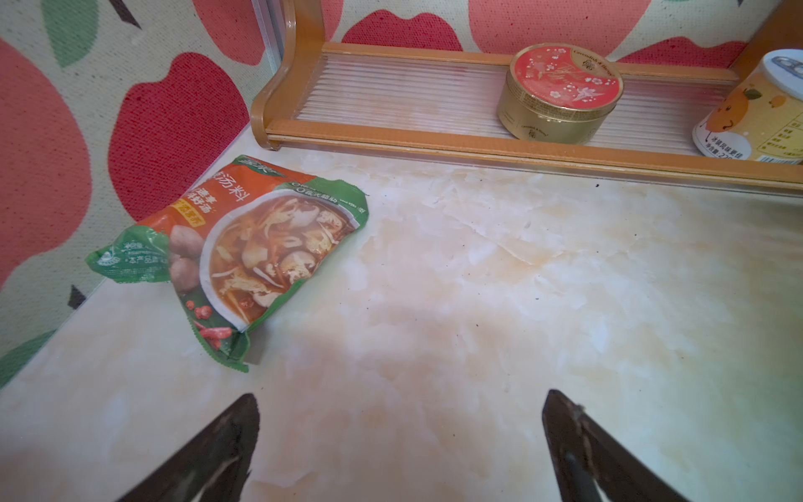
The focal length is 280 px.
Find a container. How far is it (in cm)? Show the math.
Location: (564, 86)
Endpoints: (506, 80), (611, 111)
Size in the image = sqrt((611 - 506)^2 + (111 - 80)^2) = 109 px
Actual size: about 9.0 cm
Distance = focal length * actual size / size in the image = 280 * 9.0 / 109 = 23.1 cm
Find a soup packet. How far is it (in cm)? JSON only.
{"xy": [241, 241], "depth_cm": 17.4}
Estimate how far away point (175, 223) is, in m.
0.156
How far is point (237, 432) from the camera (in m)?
0.083
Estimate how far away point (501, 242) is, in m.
0.202
